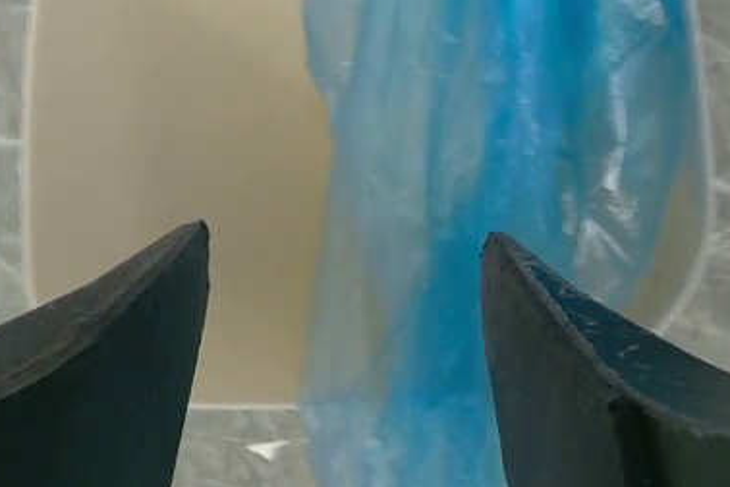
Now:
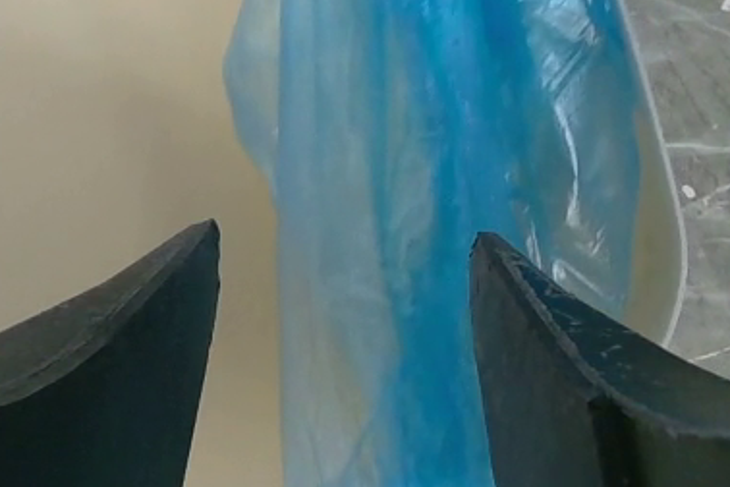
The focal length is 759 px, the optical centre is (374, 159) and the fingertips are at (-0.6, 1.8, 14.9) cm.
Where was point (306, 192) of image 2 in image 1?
[367, 118]
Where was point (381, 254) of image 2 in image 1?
[428, 181]
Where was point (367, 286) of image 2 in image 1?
[411, 208]
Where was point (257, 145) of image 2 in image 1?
[326, 76]
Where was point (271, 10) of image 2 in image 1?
out of view
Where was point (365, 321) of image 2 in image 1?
[404, 239]
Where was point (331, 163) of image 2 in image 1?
[396, 95]
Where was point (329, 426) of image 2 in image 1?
[353, 332]
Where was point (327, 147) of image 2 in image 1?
[394, 80]
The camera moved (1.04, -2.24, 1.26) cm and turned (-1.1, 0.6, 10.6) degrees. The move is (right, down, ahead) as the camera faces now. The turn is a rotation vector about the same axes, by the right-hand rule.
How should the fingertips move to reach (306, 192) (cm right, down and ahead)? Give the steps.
Match in image 1: (367, 118)
Lens distortion: small
With the camera's turn undone = (367, 118) rotated by (1.1, -0.6, -10.6) degrees = (350, 106)
Parallax in y = 106 - 192 = -86 px
Pixels from centre = 106 - 159 = -53 px
Depth = (focal length * move down - pixels from centre * move ahead) / parallax = (759 * (-2.24) - (-53) * 1.26) / (-86) = (-1700.16 - (-66.78)) / (-86) = -1633.38 / (-86) = 19.0 cm
Right of the camera = (x - centre x) * depth / focal length = (306 - 374) * 19.0 / 759 = -1.7 cm
Down from the camera = (y - centre y) * depth / focal length = (192 - 159) * 19.0 / 759 = 0.8 cm
From the fingertips = (right, down, depth) - fingertips = (-1.7, 0.8, 19.0) - (-0.6, 1.8, 14.9) = (-1.1, -1.0, 4.1) cm
If I closed now, would that point be between the fingertips? no
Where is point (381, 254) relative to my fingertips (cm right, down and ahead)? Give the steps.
Match in image 1: (428, 181)
Lens distortion: small
With the camera's turn undone = (428, 181) rotated by (1.1, -0.6, -10.6) degrees = (422, 157)
Parallax in y = 157 - 254 = -97 px
Pixels from centre = 157 - 159 = -2 px
Depth = (focal length * move down - pixels from centre * move ahead) / parallax = (759 * (-2.24) - (-2) * 1.26) / (-97) = (-1700.16 - (-2.52)) / (-97) = -1697.64 / (-97) = 17.5 cm
Right of the camera = (x - centre x) * depth / focal length = (381 - 374) * 17.5 / 759 = 0.2 cm
Down from the camera = (y - centre y) * depth / focal length = (254 - 159) * 17.5 / 759 = 2.2 cm
From the fingertips = (right, down, depth) - fingertips = (0.2, 2.2, 17.5) - (-0.6, 1.8, 14.9) = (0.8, 0.4, 2.6) cm
If I closed now, would that point be between the fingertips? no
